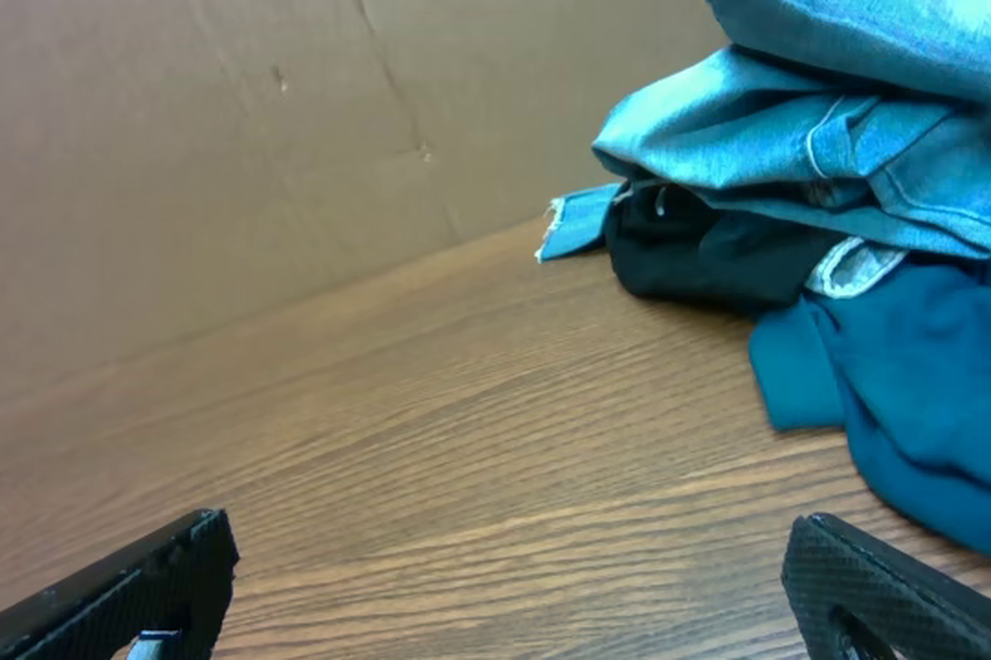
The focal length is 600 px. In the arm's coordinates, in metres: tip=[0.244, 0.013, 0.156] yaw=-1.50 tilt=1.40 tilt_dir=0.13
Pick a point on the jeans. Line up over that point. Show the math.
Jeans: pixel (845, 110)
Where the gripper would land: below the picture
Error right in the picture ~ 0.153 m
Error up in the picture ~ 0.241 m
Picture right, in the arm's axes = (cos(yaw), sin(yaw)) = (cos(-1.50), sin(-1.50)) = (0.071, -0.997)
Picture up, in the arm's axes = (-sin(yaw), cos(yaw)) = (0.997, 0.071)
Move = error right * picture right + error up * picture up = 0.153 * (0.071, -0.997) + 0.241 * (0.997, 0.071) = (0.251, -0.135) m
New position = tip + move = (0.244, 0.013) + (0.251, -0.135) = (0.495, -0.122) m
Distance to move = sqrt(0.251**2 + (-0.135)**2) = 0.285 m
Already lined up (within 0.02 m)? 0.285 >= 0.02, so no
